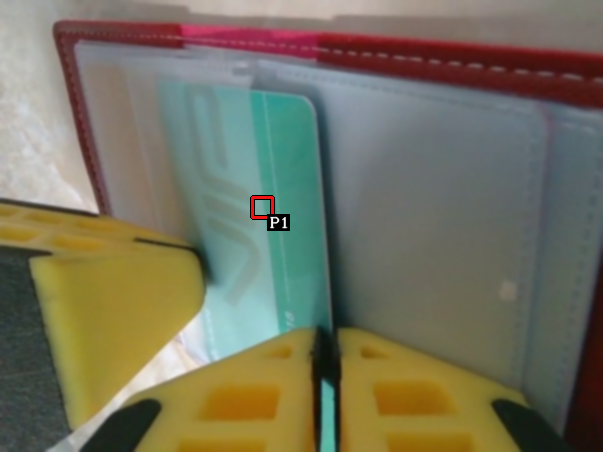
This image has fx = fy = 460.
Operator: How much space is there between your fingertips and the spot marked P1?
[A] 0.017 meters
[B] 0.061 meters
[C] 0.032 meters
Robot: C
